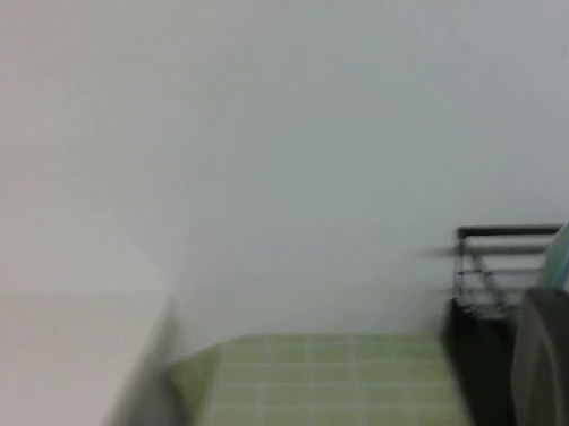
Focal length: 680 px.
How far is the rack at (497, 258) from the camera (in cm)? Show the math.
True size ≈ 21.4 cm
Edge pixels: (467, 403), (509, 225)
Size in pixels = √((509 − 467)² + (403 − 225)²) = 183 px
Distance from the camera = focal length × true size ÷ size in pixels = 680 × 21.4 ÷ 183 = 79.5 cm
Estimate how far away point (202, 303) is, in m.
0.854
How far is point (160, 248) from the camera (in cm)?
83.3
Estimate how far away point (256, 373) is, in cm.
79.1
